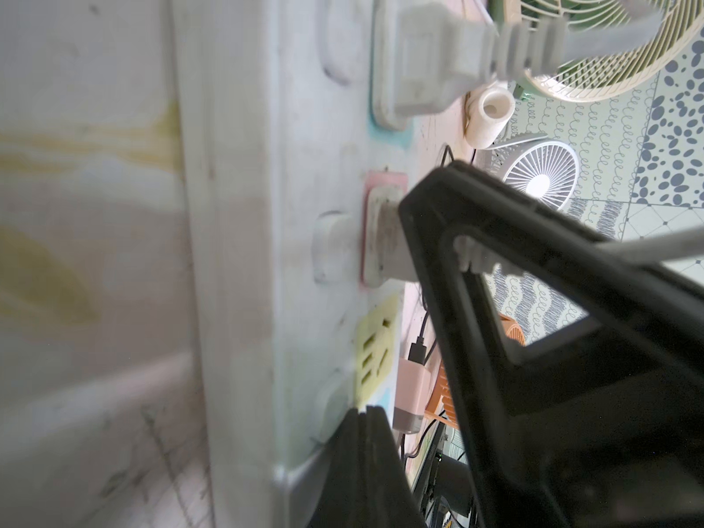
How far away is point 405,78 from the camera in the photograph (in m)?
0.071

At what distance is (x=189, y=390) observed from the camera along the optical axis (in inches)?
3.17

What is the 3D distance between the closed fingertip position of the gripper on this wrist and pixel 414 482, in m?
0.399

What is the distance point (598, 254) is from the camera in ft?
0.190

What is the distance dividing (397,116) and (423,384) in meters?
0.197

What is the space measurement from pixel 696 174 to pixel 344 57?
0.774 meters

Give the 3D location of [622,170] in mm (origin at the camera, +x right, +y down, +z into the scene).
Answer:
(535, -173, 555)

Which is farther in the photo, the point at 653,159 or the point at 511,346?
the point at 653,159

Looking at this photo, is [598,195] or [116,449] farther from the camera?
[598,195]

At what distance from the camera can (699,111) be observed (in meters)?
0.491

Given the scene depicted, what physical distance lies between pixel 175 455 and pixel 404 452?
0.289 m

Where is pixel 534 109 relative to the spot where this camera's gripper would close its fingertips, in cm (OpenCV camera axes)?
(39.3, -36.3, 52.1)

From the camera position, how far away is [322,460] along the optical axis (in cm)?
8.4

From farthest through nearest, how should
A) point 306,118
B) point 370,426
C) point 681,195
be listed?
point 681,195 > point 370,426 > point 306,118

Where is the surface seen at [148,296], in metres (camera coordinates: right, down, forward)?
(-0.044, 0.007, 0.067)

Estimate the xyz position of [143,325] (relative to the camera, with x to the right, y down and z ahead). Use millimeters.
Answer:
(-46, 13, 67)

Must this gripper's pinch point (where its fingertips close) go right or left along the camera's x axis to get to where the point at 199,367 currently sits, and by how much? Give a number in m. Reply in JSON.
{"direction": "left", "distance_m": 0.045}

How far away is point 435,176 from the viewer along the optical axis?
0.232 ft

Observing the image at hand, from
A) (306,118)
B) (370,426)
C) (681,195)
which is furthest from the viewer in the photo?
(681,195)

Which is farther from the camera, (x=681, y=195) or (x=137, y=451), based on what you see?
(x=681, y=195)

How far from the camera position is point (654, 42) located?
0.316m

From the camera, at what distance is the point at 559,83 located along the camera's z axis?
13.45 inches

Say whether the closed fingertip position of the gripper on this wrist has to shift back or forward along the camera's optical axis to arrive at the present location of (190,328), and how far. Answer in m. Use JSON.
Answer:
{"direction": "back", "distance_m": 0.019}

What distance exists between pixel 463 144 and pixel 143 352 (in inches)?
13.82

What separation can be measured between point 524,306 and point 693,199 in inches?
13.50

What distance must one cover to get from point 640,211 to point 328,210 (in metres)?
0.750

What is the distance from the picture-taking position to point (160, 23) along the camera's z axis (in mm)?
58
